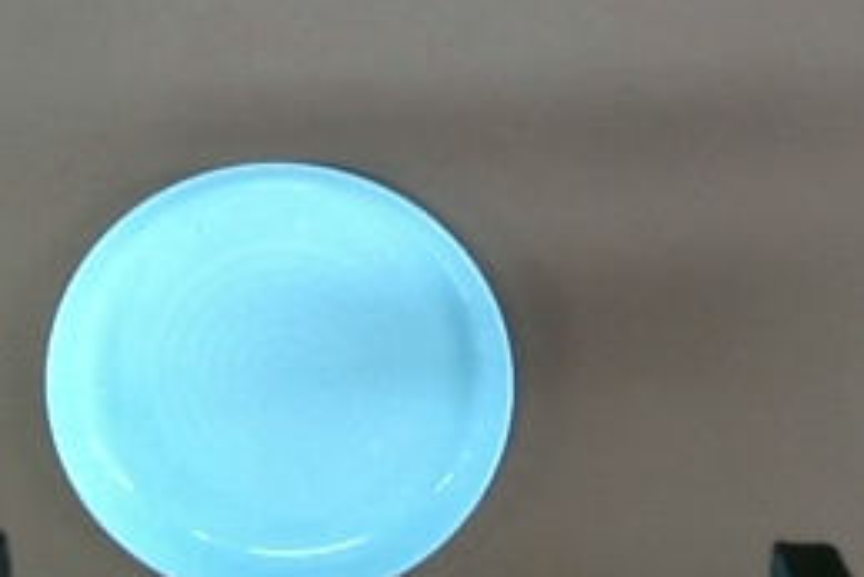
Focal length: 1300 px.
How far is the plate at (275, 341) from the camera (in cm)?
51.3
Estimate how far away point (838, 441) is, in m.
0.54
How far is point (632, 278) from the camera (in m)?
0.52
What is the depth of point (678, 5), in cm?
50.9
